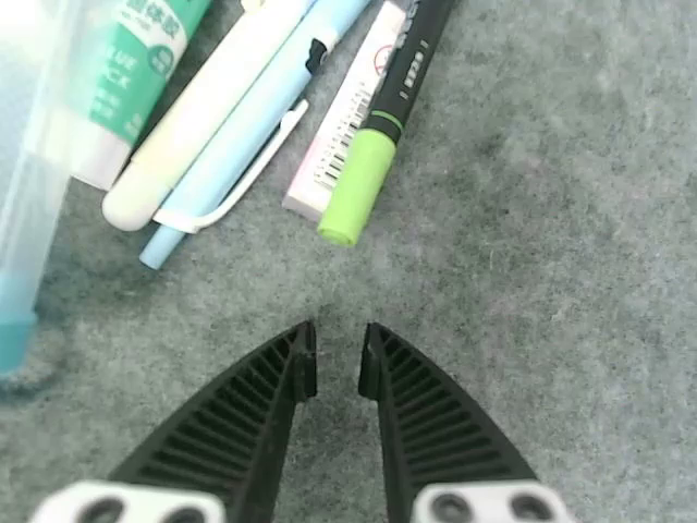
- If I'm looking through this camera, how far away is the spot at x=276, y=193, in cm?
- The spot at x=276, y=193 sits about 14.5 cm away.
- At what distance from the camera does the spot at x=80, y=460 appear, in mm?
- Approximately 131 mm.
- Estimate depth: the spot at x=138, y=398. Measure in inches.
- It's 5.3 in away.
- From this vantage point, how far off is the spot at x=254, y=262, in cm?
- Estimated at 14.3 cm.
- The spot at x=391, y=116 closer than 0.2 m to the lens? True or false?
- true
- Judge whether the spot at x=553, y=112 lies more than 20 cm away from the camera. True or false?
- false
